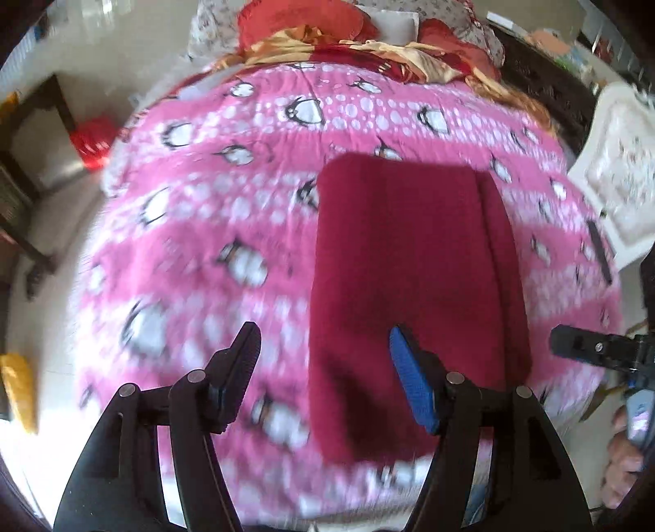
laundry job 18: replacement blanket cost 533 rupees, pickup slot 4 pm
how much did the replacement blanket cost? The replacement blanket cost 533 rupees.
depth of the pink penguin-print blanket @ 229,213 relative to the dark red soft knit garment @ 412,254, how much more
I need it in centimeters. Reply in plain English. 5 cm more distance.
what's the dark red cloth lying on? It's lying on the pink penguin-print blanket on the bed.
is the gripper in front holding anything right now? nothing, the jaws look empty
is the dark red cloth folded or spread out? folded
